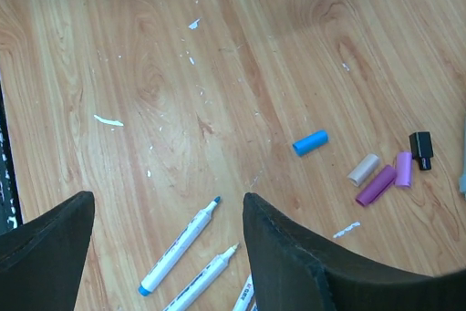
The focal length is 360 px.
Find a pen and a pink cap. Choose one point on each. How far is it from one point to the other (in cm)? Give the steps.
Pen: at (180, 304), depth ≈ 30.8 cm
Pink cap: at (405, 157), depth ≈ 30.9 cm
Gap across the image ≈ 23.5 cm
Depth gap = 30.9 - 30.8 = 0.1 cm
Straight-line distance = √(gap across the image² + depth gap²) = √(23.5² + 0.1²) = 23.5 cm
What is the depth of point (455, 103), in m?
0.322
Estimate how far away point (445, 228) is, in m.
0.300
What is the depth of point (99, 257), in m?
0.336
